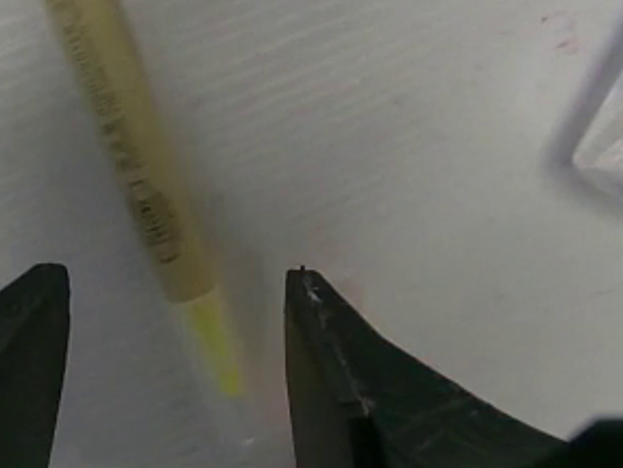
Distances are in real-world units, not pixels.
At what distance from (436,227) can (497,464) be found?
11.7 cm

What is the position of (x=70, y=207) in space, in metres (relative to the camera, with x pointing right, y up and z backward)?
(-0.047, 0.005, -0.162)

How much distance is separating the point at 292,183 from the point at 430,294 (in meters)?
0.04

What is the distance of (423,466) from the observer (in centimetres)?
6.4

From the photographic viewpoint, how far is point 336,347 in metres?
0.10

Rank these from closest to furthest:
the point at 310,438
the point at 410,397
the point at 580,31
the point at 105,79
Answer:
the point at 410,397, the point at 310,438, the point at 105,79, the point at 580,31

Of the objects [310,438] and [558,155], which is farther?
[558,155]

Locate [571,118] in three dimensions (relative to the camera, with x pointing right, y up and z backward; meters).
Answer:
(0.053, 0.024, -0.183)

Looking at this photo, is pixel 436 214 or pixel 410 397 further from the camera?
pixel 436 214

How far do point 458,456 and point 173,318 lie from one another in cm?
11.4

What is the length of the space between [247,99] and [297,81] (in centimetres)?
1.0

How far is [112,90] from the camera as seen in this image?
0.15 metres

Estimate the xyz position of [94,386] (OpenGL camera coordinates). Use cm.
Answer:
(-4.6, -3.2, -17.9)

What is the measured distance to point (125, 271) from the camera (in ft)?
0.56

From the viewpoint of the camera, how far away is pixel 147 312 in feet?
0.57

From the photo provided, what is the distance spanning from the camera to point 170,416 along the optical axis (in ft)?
0.61

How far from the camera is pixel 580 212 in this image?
192mm

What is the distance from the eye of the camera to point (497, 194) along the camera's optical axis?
0.607 feet

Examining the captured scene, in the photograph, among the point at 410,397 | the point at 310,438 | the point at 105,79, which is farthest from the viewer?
the point at 105,79

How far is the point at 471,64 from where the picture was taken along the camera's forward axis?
0.565 ft

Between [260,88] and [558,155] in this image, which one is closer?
[260,88]

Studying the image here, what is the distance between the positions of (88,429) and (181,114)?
2.86 inches
